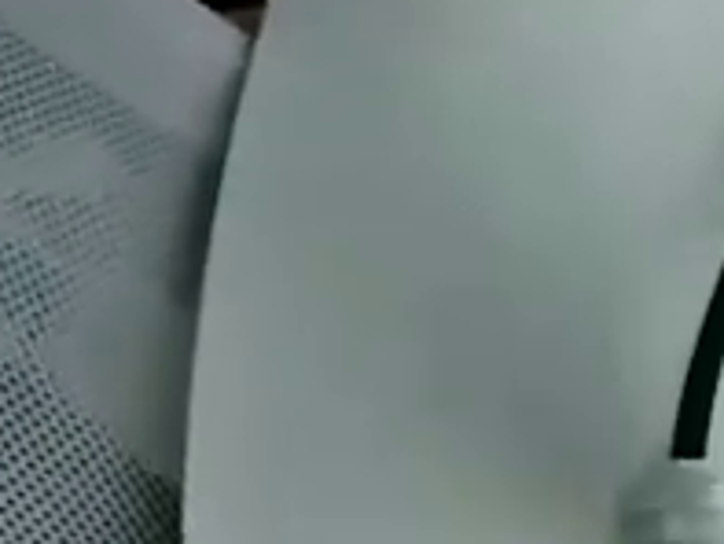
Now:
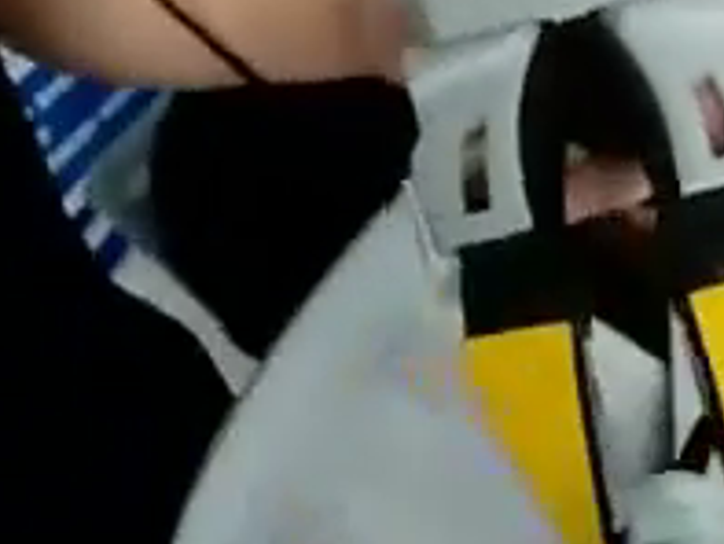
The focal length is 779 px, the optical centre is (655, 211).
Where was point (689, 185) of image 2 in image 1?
moved
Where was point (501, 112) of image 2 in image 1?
moved
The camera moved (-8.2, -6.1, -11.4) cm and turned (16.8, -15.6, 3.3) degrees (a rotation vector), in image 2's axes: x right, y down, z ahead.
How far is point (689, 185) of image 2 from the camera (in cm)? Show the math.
Same point in image 1: it moved, so can't triangulate
Estimated depth ~ 16.5 cm
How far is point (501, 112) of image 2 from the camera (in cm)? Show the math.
Same point in image 1: it moved, so can't triangulate
Estimated depth ~ 17.0 cm
